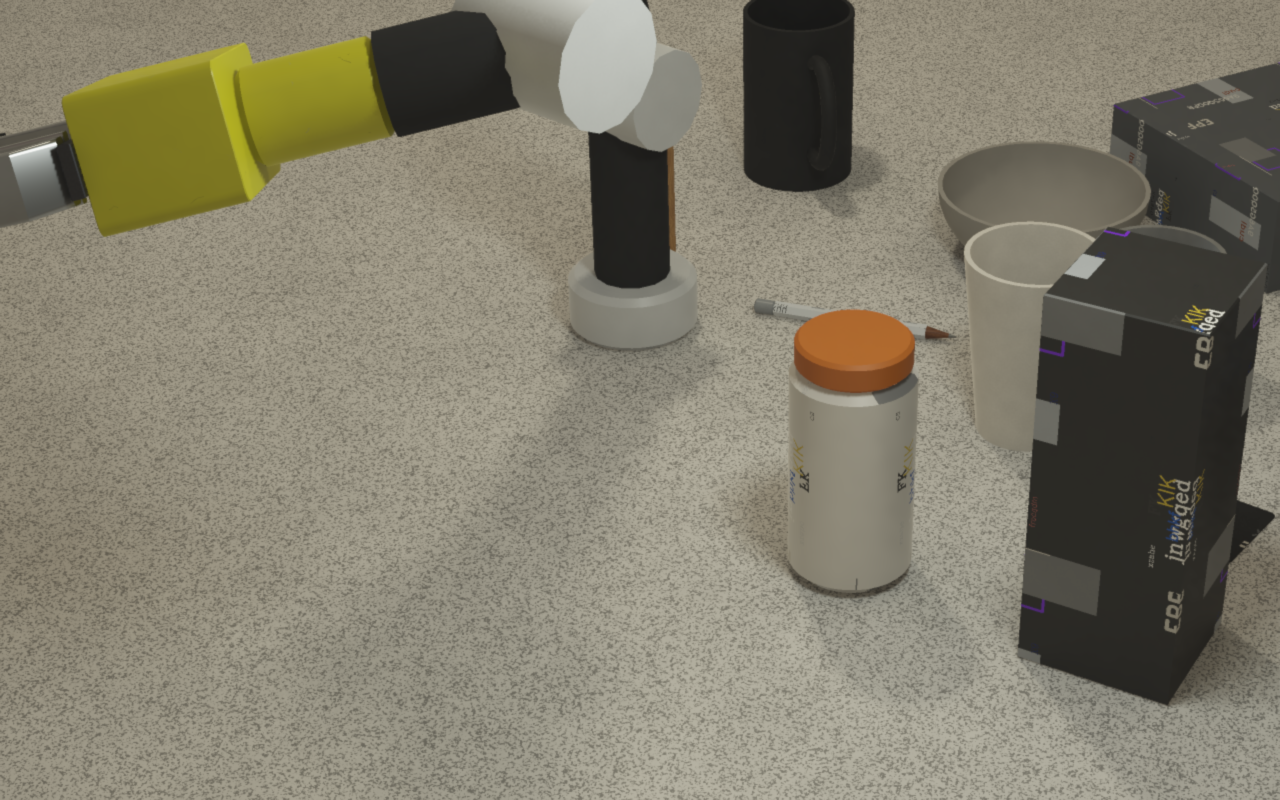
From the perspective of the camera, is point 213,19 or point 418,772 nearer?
point 418,772

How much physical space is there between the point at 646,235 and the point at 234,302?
0.27 meters

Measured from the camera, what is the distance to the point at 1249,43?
5.619 feet

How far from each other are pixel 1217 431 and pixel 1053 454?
7.2 centimetres

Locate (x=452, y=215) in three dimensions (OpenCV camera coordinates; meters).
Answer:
(-0.123, -0.121, 1.507)

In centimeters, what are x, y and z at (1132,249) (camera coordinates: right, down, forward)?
(21.9, -6.7, 102.1)

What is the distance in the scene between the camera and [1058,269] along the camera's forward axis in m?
1.25

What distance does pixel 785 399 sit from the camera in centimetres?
129.8

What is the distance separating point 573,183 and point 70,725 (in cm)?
60.2

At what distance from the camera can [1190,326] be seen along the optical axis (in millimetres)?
961

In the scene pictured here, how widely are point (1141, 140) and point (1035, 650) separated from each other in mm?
490

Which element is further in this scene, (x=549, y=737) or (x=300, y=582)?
(x=300, y=582)

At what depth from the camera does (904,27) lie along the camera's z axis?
5.768 feet

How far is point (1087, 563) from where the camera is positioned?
1.04m

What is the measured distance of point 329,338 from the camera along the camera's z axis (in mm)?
1372

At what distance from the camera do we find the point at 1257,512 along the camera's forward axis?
1.19m

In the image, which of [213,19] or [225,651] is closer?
[225,651]
